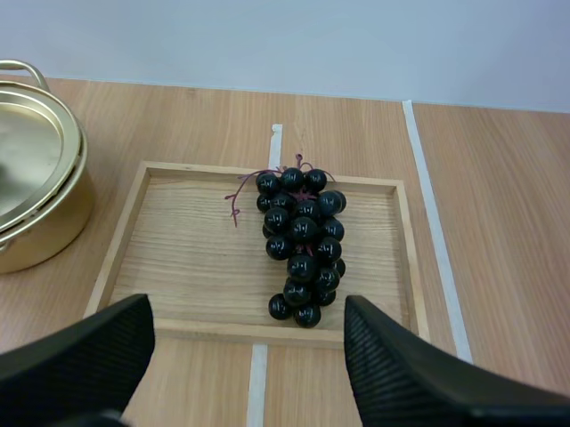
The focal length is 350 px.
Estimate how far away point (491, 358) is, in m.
0.276
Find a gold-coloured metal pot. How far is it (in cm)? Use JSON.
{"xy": [46, 189], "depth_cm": 25.9}
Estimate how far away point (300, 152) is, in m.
0.386
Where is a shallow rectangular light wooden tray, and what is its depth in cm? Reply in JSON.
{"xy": [207, 273], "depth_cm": 29.5}
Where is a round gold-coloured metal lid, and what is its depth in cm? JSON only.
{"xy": [40, 133], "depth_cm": 28.9}
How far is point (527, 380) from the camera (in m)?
0.269
